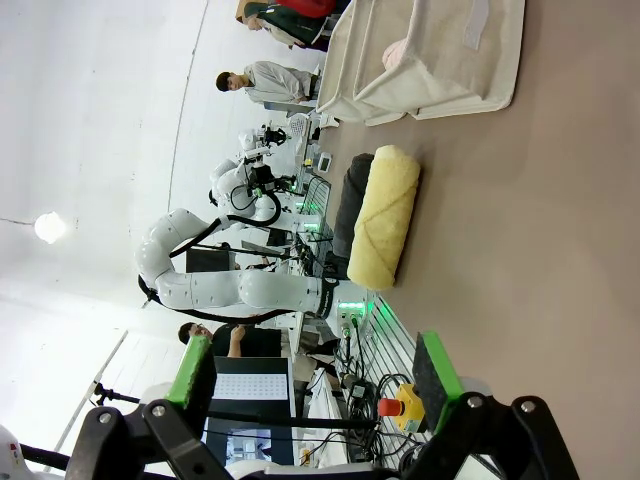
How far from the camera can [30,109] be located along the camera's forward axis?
132.35 inches

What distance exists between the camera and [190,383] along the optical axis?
0.101 metres

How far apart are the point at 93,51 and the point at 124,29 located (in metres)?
0.483

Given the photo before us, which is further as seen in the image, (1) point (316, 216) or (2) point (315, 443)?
(1) point (316, 216)

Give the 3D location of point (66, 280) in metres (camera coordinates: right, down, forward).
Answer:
(-3.396, 0.445, 3.968)

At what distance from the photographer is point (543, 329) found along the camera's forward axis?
0.260m

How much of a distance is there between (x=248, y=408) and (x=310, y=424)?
612 mm

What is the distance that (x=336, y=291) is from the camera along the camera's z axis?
110.1 centimetres

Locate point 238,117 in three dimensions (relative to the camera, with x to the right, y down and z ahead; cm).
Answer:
(-101.3, -159.7, 417.3)

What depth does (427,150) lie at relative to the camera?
1.767ft

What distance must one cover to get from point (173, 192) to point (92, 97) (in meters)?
1.678

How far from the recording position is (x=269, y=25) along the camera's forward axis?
140.86 inches

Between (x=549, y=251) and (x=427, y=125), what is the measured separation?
1.132ft

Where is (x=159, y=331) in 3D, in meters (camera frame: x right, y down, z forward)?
(-1.837, 0.961, 3.756)

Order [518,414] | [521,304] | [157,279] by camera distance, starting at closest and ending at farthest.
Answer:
1. [518,414]
2. [521,304]
3. [157,279]

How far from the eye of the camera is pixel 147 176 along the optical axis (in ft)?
13.418

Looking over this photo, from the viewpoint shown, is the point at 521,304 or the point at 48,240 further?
the point at 48,240

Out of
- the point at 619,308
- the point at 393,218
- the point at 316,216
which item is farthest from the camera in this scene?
the point at 316,216

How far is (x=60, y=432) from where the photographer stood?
2094 millimetres

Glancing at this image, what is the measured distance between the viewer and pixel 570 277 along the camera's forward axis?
240mm

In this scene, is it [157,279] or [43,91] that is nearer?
[157,279]

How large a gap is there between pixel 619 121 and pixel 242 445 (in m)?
1.332

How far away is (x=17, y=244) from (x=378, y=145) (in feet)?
17.168
